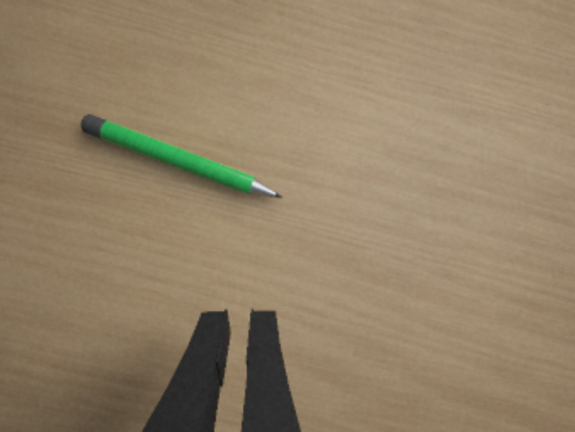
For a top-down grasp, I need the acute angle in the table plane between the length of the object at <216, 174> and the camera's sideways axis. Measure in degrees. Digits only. 20
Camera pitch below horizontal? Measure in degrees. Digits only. 78
